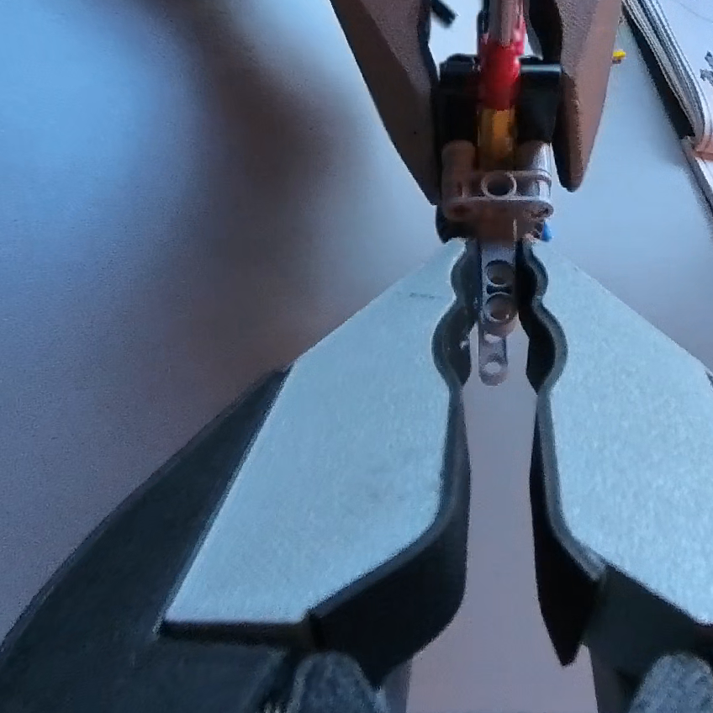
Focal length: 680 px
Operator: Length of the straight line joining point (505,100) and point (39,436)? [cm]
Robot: Roughly 13.8 cm.
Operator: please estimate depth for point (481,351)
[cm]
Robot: About 13.8 cm.
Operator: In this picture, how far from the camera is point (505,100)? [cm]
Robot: Looks like 12.6 cm.
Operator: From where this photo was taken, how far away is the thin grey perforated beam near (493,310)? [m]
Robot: It's roughly 0.134 m from the lens.
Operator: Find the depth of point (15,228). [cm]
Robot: 20.6 cm from the camera.
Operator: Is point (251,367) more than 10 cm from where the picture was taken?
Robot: yes
